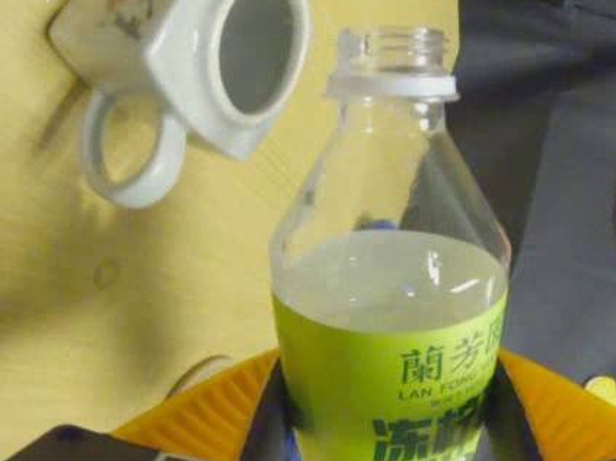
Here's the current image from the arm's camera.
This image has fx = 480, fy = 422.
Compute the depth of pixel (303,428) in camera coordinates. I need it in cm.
13 cm
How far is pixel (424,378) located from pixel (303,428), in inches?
2 in
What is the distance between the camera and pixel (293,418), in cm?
13 cm
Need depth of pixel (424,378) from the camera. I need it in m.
0.10 m
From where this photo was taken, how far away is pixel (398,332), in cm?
10 cm
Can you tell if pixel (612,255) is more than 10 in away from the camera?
yes
